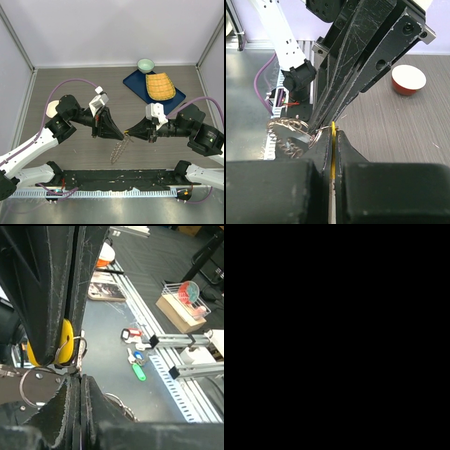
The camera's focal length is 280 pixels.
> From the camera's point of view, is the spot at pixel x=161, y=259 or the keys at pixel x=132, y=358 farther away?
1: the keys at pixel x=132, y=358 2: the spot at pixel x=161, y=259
2
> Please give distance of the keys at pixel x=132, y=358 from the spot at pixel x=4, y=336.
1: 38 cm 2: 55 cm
1
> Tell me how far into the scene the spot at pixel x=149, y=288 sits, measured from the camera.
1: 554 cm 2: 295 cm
2
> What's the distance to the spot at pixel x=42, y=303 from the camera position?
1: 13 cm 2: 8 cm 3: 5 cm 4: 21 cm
1
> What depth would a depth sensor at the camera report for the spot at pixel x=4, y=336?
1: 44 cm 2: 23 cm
1
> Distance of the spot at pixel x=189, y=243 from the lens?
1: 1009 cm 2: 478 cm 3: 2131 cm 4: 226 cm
2
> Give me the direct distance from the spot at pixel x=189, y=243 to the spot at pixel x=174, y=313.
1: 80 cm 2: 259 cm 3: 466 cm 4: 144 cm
2
